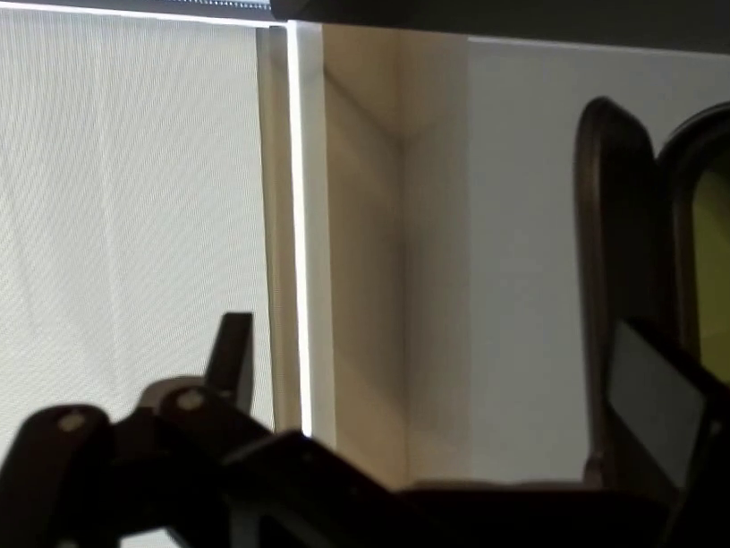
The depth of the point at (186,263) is 784 mm.
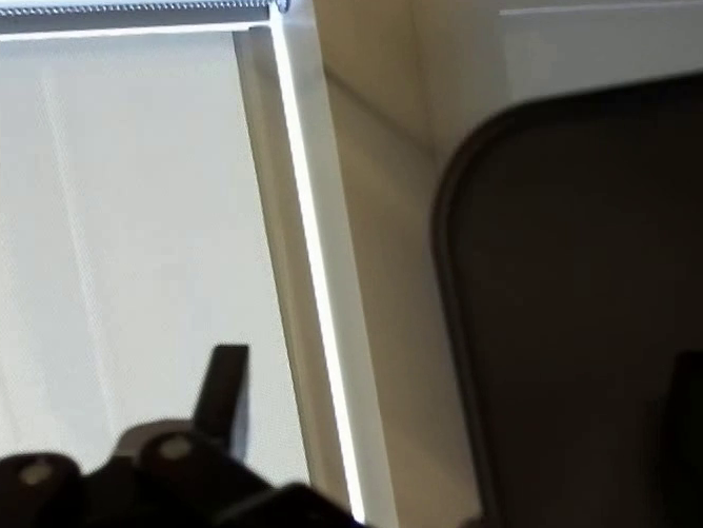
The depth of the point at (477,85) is 684 mm.
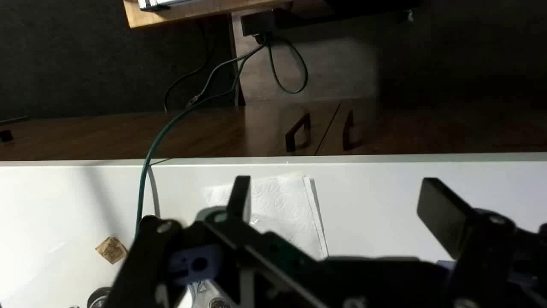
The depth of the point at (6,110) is 1776 mm.
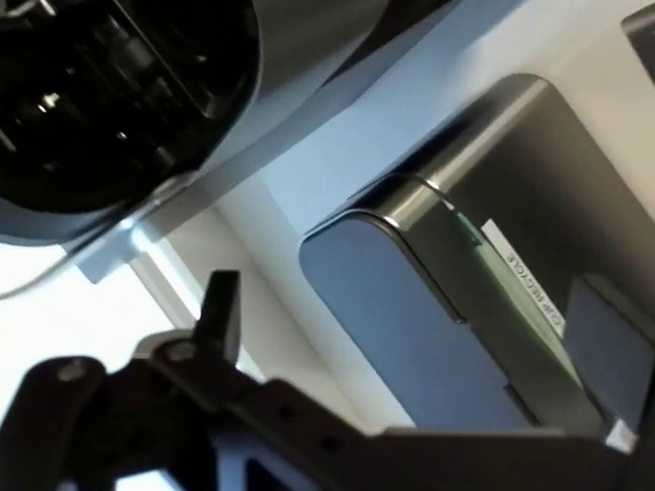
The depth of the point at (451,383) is 430 mm.
